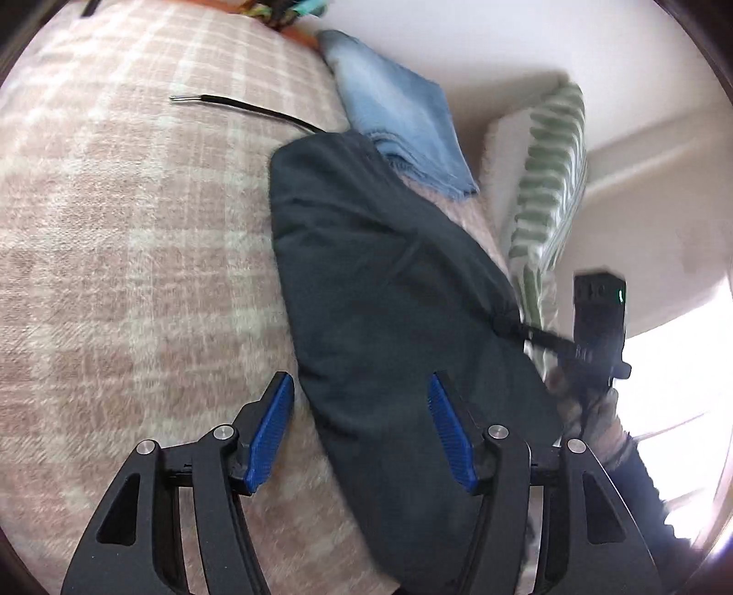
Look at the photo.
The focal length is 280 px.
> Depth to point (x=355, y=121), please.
0.236 metres
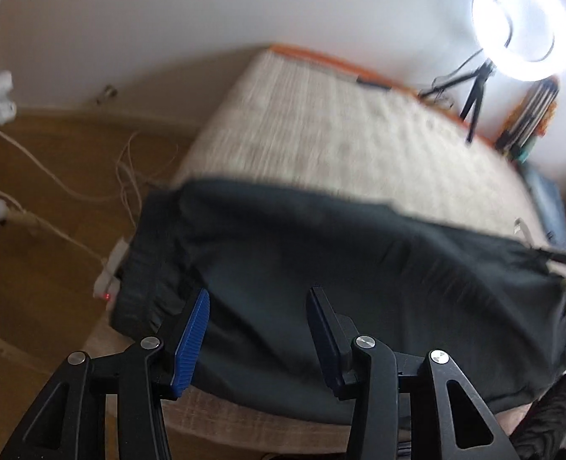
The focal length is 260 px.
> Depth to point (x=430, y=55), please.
0.409 metres
